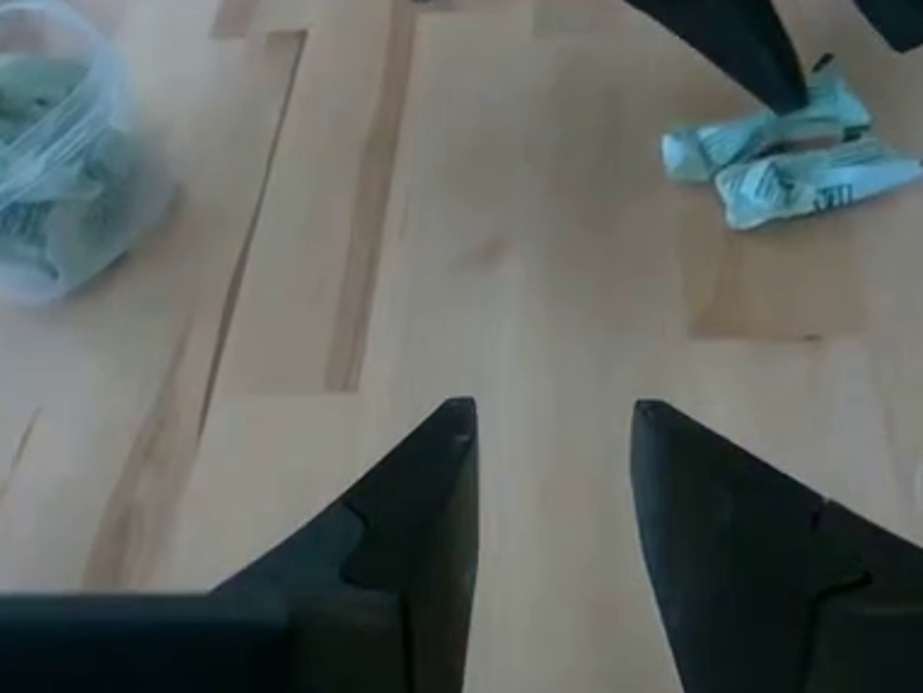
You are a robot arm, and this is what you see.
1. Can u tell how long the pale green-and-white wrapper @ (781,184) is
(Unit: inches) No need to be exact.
Maybe 2 inches.
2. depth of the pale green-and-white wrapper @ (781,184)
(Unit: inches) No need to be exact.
That's 8 inches.
